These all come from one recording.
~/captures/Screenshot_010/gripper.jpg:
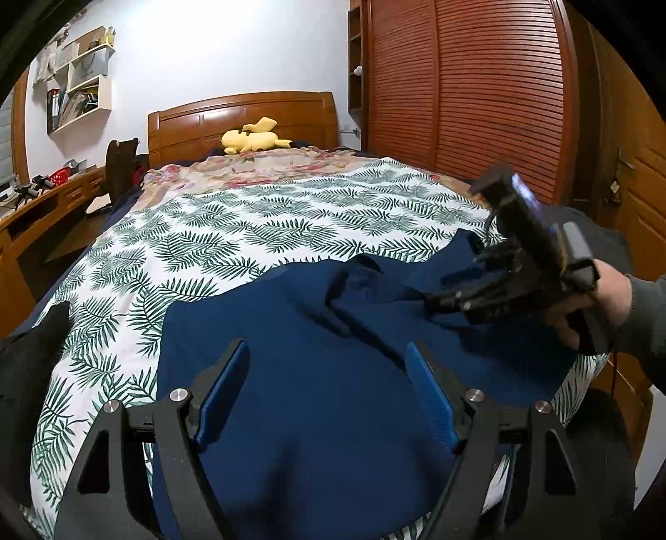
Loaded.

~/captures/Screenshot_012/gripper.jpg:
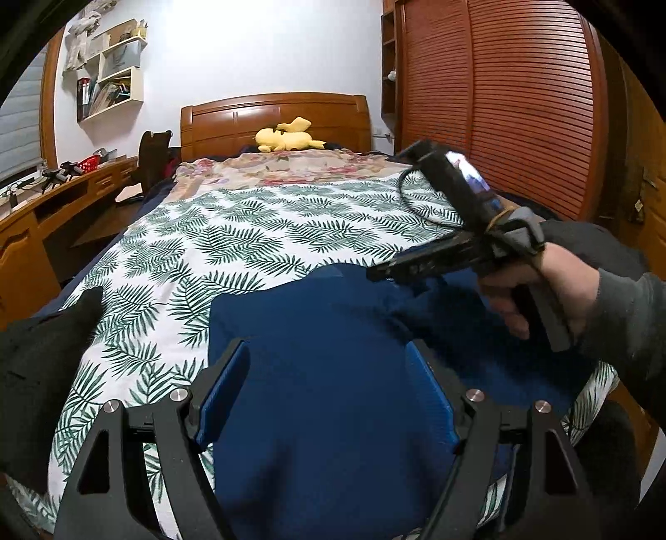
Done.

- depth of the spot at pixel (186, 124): 1.377 m
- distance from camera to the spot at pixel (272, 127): 1.556 m
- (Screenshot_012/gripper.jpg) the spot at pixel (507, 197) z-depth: 0.733 m
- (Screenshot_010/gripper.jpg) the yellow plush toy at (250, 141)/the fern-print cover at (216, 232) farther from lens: the yellow plush toy
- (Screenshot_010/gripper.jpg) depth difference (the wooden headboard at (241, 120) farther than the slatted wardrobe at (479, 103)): 0.754 m
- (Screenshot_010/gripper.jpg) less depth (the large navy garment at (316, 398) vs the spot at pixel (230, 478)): the spot at pixel (230, 478)
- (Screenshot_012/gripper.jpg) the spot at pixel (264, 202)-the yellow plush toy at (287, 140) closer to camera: the spot at pixel (264, 202)
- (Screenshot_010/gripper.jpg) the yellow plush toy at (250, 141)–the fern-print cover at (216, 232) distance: 1.194 m
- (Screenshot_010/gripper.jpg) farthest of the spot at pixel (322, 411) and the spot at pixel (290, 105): the spot at pixel (290, 105)
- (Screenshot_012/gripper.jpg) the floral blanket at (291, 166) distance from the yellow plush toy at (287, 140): 0.304 m
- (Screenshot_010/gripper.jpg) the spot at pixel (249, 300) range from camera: 0.304 m
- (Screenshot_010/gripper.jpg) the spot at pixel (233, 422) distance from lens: 0.179 m
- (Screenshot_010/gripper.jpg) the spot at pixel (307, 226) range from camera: 0.558 m
